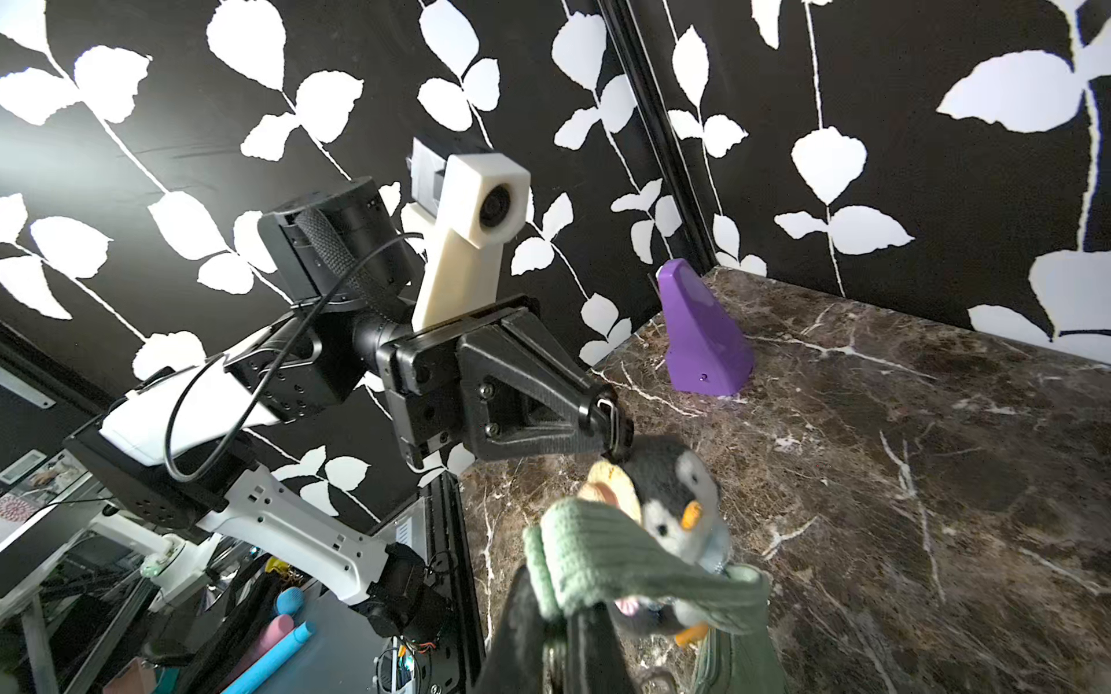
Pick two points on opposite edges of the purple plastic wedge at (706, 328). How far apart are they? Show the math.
Real span ≈ 16.2 cm
Endpoints: (702, 281), (714, 395)
Apparent span = √((714 - 702)² + (395 - 281)²) = 115 px
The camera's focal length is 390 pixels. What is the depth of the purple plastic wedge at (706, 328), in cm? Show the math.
Depth = focal length × real span / apparent span = 390 × 16.2 / 115 = 54.9 cm
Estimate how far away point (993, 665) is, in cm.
28.5
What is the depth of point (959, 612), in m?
0.31
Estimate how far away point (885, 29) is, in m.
0.38
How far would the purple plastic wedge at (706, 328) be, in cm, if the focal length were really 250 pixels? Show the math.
Depth = focal length × real span / apparent span = 250 × 16.2 / 115 = 35.2 cm
